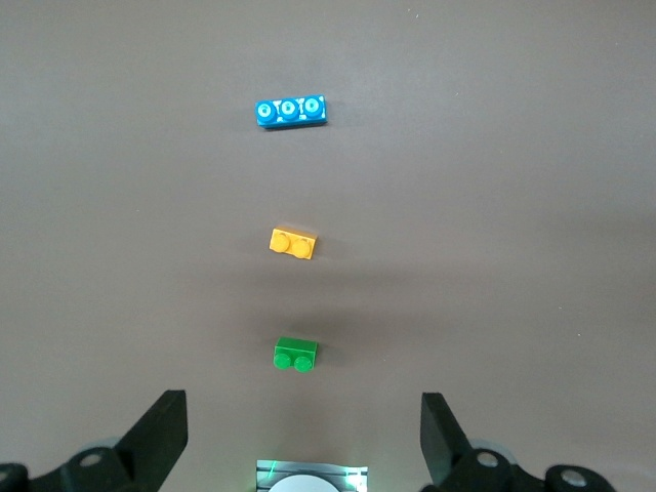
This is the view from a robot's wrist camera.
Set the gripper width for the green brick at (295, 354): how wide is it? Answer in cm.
4.5 cm
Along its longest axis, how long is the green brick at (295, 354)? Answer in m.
0.065 m
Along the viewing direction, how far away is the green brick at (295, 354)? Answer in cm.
60.7 cm
